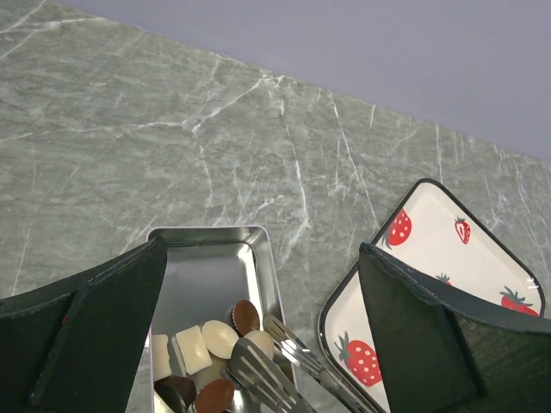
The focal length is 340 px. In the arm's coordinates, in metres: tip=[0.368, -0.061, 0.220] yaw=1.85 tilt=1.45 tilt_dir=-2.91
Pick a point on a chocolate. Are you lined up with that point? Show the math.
Chocolate: at (215, 340)
Where the gripper would land if lowered straight down: (187, 332)
Offset right in the image ~ 0.026 m
Offset up in the image ~ -0.004 m
Image right, in the arm's axes = (cos(yaw), sin(yaw)) = (cos(1.85), sin(1.85)) = (-0.276, 0.961)
Image up, in the arm's axes = (-sin(yaw), cos(yaw)) = (-0.961, -0.276)
Move = offset right * image right + offset up * image up = 0.026 * (-0.276, 0.961) + (-0.004) * (-0.961, -0.276) = (-0.003, 0.026) m
New position = tip + move = (0.368, -0.061) + (-0.003, 0.026) = (0.365, -0.035) m
Length of the move = sqrt((-0.003)**2 + 0.026**2) = 0.026 m
Lined up (within 0.02 m)? 0.026 >= 0.02, so no
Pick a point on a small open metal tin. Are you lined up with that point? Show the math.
Small open metal tin: at (207, 232)
Where the gripper would land if lowered straight down: (187, 332)
Offset right in the image ~ 0.003 m
Offset up in the image ~ 0.091 m
Image right, in the arm's axes = (cos(yaw), sin(yaw)) = (cos(1.85), sin(1.85)) = (-0.276, 0.961)
Image up, in the arm's axes = (-sin(yaw), cos(yaw)) = (-0.961, -0.276)
Move = offset right * image right + offset up * image up = 0.003 * (-0.276, 0.961) + 0.091 * (-0.961, -0.276) = (-0.088, -0.022) m
New position = tip + move = (0.368, -0.061) + (-0.088, -0.022) = (0.280, -0.083) m
Length of the move = sqrt((-0.088)**2 + (-0.022)**2) = 0.091 m
Lined up (within 0.02 m)? 0.091 >= 0.02, so no
